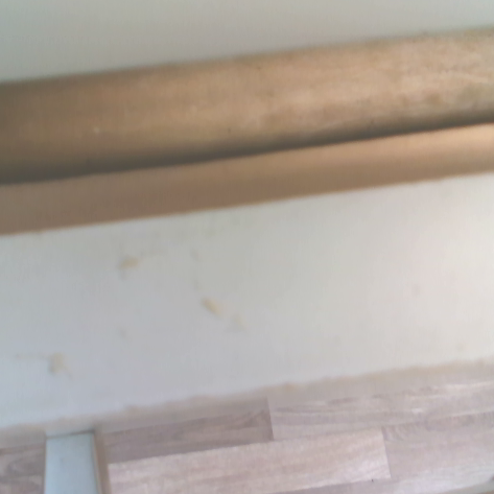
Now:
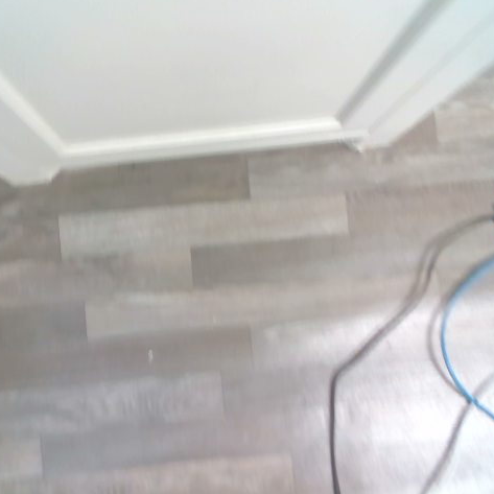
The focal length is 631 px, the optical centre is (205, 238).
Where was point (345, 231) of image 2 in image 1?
[385, 475]
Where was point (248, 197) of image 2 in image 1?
[270, 438]
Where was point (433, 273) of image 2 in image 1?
out of view
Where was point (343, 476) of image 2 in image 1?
out of view
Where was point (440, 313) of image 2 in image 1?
out of view
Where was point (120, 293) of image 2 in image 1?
out of view
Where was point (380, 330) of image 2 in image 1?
out of view
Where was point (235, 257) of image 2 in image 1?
out of view
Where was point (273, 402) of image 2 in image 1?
out of view
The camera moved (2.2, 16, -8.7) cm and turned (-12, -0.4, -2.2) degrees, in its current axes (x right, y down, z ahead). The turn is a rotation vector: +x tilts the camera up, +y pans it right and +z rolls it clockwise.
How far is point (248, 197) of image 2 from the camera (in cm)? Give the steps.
Match in image 1: (270, 438)
Lens distortion: small
Corrected for the turn = (270, 438) rotated by (12, 0.4, 2.2) degrees = (267, 302)
Parallax in y = 302 - 197 = 105 px
Pixels from centre = 302 - 238 = 64 px
Depth = (focal length * move down - pixels from centre * move ahead) / parallax = (631 * 16 - 64 * (-8.7)) / 105 = (10096 - (-556.8)) / 105 = 10652.8 / 105 = 101.5 cm
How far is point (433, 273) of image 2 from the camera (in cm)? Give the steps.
Match in image 1: out of view, so can't triangulate
Depth ≈ 103.2 cm
